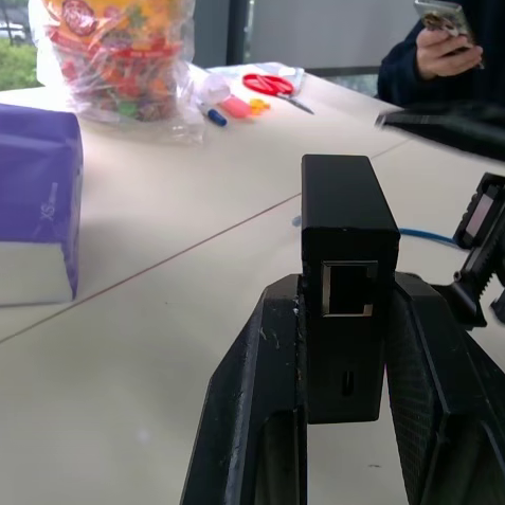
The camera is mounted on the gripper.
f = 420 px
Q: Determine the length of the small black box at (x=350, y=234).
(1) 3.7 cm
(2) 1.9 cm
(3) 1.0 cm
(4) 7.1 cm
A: 4
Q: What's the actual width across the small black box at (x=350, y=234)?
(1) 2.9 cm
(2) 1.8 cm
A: 2
